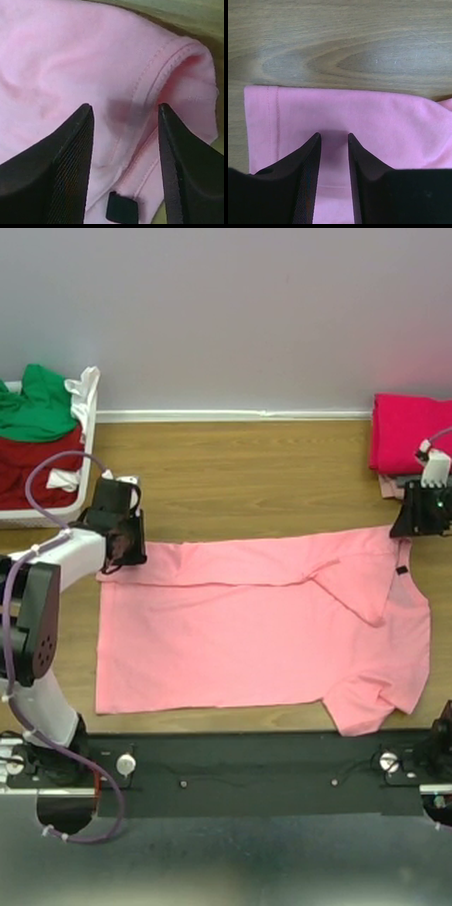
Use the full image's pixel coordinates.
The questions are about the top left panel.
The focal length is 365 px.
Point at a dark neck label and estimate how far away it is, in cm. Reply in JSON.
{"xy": [122, 211], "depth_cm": 19.0}
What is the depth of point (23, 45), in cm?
19.1
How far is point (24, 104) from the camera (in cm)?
20.2
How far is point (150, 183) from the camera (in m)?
0.185
